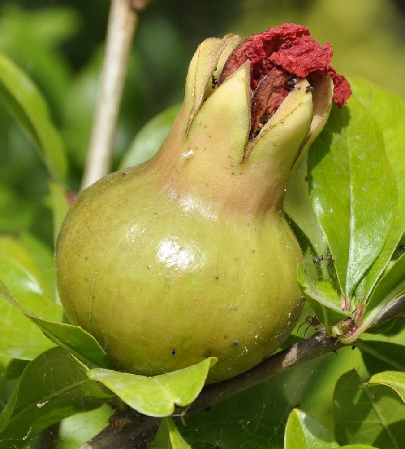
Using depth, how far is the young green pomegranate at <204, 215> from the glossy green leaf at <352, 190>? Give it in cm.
3.6cm
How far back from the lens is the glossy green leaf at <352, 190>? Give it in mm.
166mm
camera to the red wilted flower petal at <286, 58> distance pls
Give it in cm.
15.1cm
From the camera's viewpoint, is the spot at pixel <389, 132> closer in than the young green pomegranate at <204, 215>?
no
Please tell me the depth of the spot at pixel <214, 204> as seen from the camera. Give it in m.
0.147m
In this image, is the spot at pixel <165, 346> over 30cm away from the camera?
no
